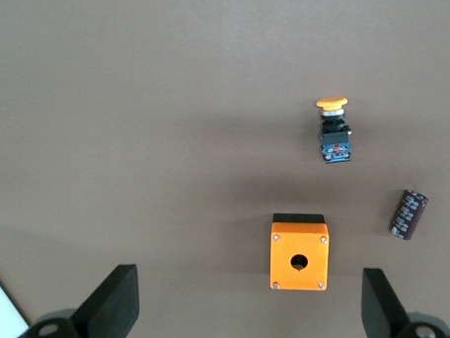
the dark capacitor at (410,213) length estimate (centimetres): 6.5
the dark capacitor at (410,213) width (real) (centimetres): 3.1
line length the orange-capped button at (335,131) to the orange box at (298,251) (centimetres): 15.6
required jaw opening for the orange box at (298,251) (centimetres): 7.4
